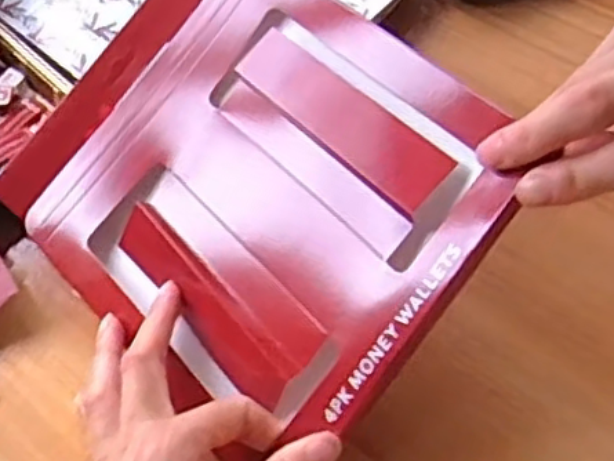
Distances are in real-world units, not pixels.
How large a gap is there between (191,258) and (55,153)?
105 millimetres

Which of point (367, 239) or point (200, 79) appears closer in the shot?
point (367, 239)

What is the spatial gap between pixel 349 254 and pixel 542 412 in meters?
0.114

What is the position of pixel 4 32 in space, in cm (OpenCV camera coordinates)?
(-19.1, -12.5, 51.9)

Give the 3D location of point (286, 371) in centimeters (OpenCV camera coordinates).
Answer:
(-0.9, 6.2, 37.5)

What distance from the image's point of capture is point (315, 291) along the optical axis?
0.378m

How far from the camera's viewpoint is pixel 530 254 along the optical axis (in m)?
0.427

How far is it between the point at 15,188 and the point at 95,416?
0.152 meters

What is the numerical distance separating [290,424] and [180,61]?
19.4 centimetres

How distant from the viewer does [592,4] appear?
0.514 meters

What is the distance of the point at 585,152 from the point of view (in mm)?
313

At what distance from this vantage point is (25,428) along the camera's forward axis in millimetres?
408

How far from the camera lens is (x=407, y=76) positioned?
37.0cm

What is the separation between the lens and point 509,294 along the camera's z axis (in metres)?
0.419

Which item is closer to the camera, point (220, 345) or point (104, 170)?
point (220, 345)

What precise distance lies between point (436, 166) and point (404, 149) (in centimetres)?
1.8

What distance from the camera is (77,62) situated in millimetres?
494

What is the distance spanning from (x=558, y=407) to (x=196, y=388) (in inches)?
6.38

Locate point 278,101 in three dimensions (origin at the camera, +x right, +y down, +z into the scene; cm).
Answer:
(-1.4, -6.1, 40.1)

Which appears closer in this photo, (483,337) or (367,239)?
(367,239)

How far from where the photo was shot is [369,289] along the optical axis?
0.363m
